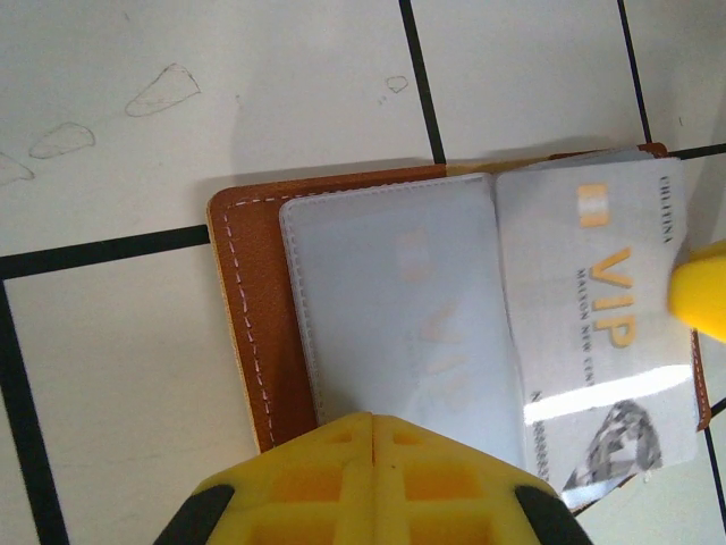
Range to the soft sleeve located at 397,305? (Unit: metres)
Roughly 0.100 metres.
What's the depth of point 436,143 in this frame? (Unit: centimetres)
The depth is 12.0 centimetres.
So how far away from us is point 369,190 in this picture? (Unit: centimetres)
10.0 centimetres or so.
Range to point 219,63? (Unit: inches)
3.7 inches from the camera.
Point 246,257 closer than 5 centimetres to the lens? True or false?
False.
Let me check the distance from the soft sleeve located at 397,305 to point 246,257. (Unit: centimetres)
About 3.4 centimetres, straight-line.
